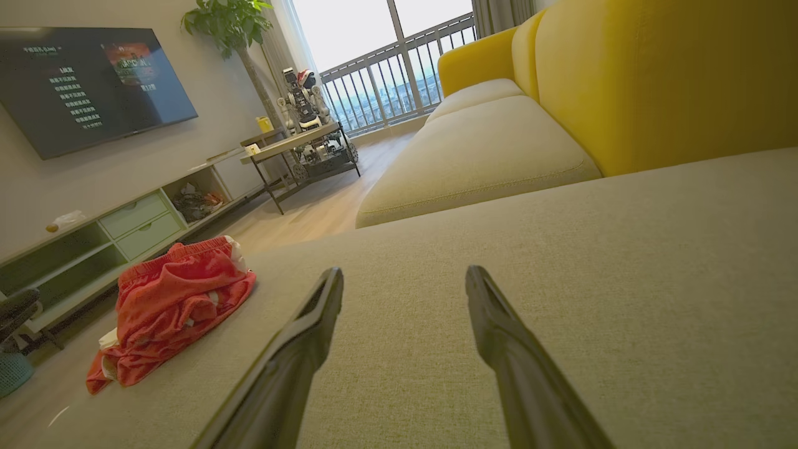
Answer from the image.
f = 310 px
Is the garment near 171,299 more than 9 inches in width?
no

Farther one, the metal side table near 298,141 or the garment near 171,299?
metal side table

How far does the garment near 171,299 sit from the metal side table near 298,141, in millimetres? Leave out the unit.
1965

